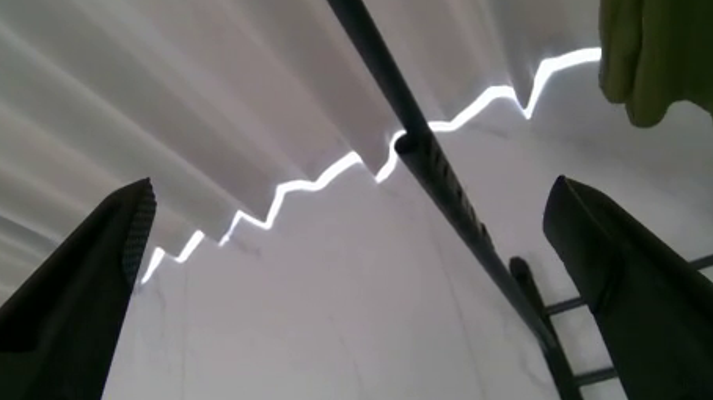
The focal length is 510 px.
depth margin pixel (299, 301) over pixel (418, 367): 22.6cm
depth margin pixel (361, 204) over pixel (153, 94): 28.9cm
